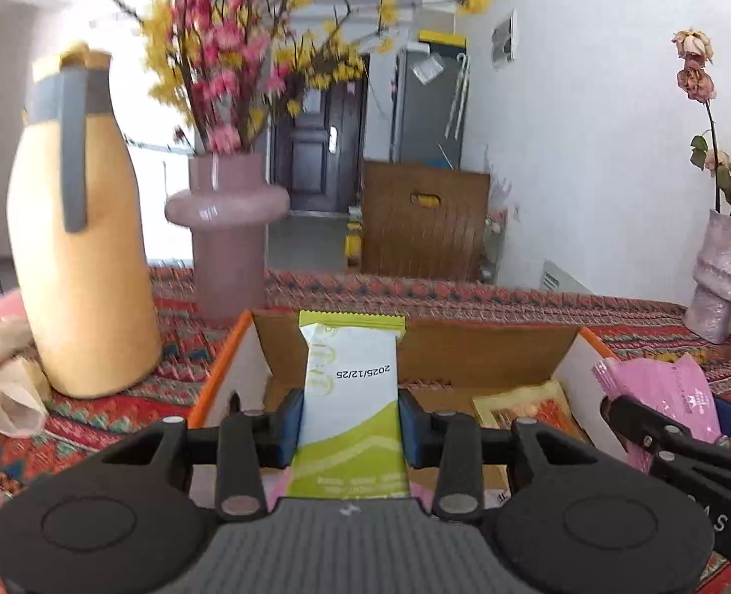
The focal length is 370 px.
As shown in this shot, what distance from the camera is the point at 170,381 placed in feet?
1.016

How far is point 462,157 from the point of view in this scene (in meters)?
2.766

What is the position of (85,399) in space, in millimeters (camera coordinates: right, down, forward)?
(-258, 94, 263)

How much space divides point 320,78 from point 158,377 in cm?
47.5

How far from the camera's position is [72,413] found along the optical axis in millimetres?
242

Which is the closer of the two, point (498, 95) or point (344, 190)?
point (498, 95)

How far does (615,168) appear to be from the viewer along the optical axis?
38.69 inches

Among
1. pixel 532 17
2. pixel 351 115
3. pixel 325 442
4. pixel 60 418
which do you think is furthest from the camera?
pixel 351 115

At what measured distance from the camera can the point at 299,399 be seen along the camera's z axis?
0.399 feet

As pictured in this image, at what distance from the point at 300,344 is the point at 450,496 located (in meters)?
0.270

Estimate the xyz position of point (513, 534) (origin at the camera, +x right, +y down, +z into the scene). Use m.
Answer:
(0.024, 0.038, 0.048)

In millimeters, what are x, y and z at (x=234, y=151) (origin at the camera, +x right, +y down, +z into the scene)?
(-137, -155, 357)

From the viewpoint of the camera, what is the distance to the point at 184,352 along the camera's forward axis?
1.170 feet

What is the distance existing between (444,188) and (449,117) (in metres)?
1.984

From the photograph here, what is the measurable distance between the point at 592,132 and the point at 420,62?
6.281ft

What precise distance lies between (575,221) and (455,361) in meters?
1.222

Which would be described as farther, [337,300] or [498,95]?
[498,95]

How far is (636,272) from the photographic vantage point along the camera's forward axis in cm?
90.2

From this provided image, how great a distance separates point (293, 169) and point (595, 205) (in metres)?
3.913

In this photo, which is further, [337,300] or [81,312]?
[337,300]

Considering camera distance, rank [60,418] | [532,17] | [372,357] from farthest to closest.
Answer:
[532,17] → [60,418] → [372,357]

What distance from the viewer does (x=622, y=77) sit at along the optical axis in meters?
0.852

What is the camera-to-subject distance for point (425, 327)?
0.320 meters
